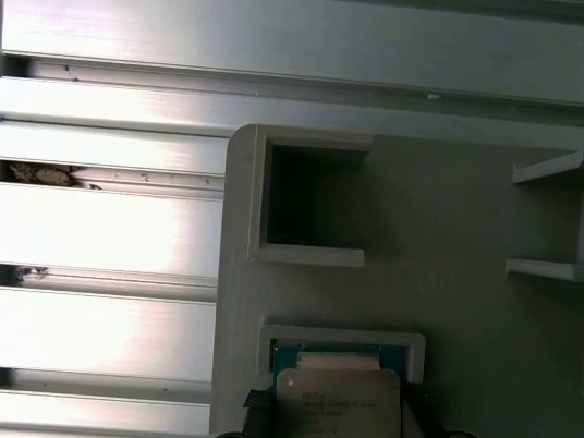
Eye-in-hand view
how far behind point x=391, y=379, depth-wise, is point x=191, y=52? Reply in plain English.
Taking point x=391, y=379 as the reference, point x=191, y=52 is farther away by 28mm.
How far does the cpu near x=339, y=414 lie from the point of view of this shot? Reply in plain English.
The estimated depth of the cpu near x=339, y=414 from the camera is 138mm.
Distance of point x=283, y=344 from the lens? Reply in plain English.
Point x=283, y=344 appears at a camera distance of 147mm.
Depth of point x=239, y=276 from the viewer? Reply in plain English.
The distance from the camera to point x=239, y=276 is 159mm.
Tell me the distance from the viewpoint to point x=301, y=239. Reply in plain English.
From the viewpoint of this photo, point x=301, y=239 is 158mm away.
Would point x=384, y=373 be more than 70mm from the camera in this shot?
Yes.
